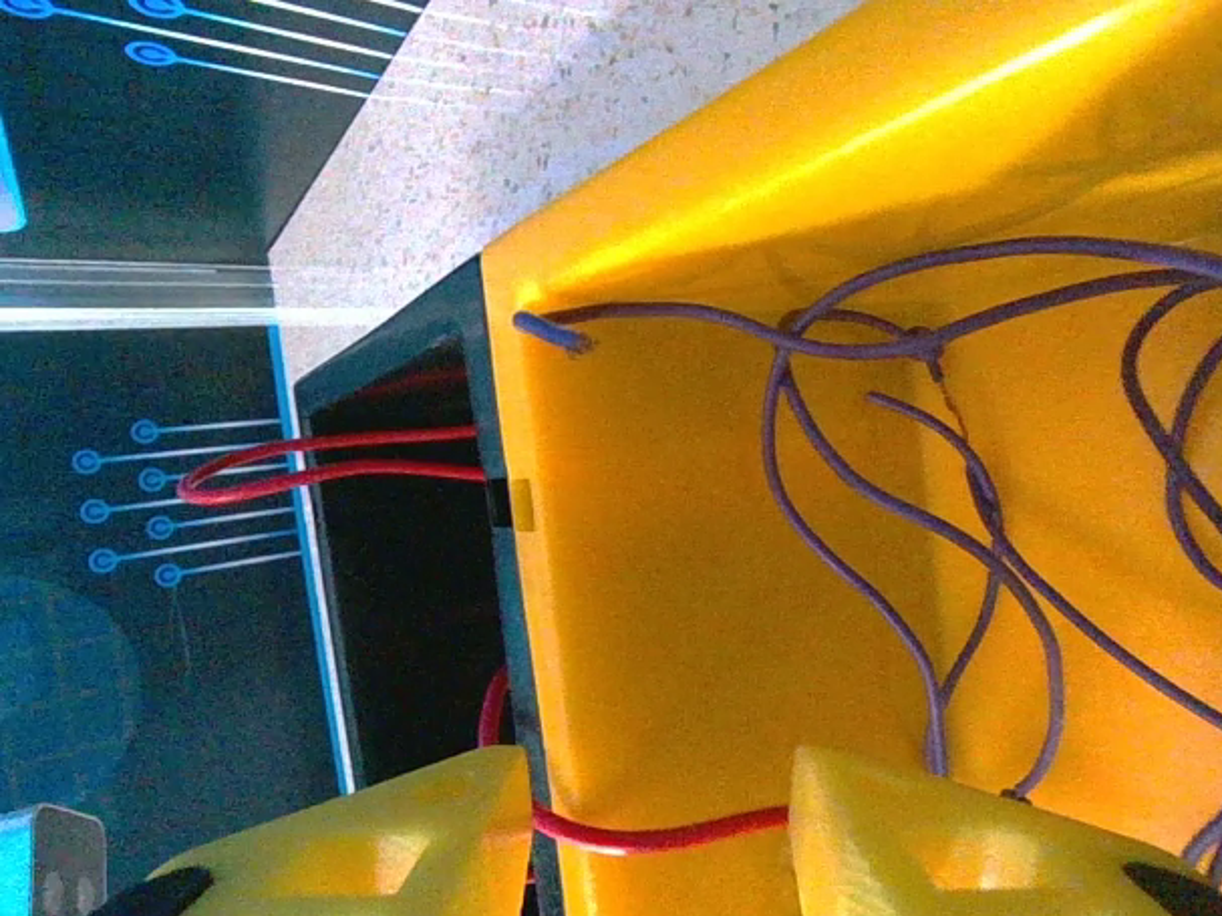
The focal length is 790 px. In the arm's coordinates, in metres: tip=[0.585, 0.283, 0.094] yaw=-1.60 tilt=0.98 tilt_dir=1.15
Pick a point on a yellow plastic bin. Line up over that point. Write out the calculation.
Yellow plastic bin: pixel (699, 649)
Spot straight below the gripper: (989, 659)
Error right in the image ≈ -0.011 m
Error up in the image ≈ 0.011 m
Image right, in the arm's axes = (cos(yaw), sin(yaw)) = (cos(-1.60), sin(-1.60)) = (-0.029, -1.000)
Image up, in the arm's axes = (-sin(yaw), cos(yaw)) = (1.000, -0.029)
Move = error right · image right + error up · image up = -0.011 · (-0.029, -1.000) + 0.011 · (1.000, -0.029) = (0.011, 0.011) m
New position = tip + move = (0.585, 0.283) + (0.011, 0.011) = (0.596, 0.294) m
Length of the move = √(0.011² + 0.011²) = 0.016 m
Lined up before the move (within 0.02 m)? 0.016 < 0.02, so yes
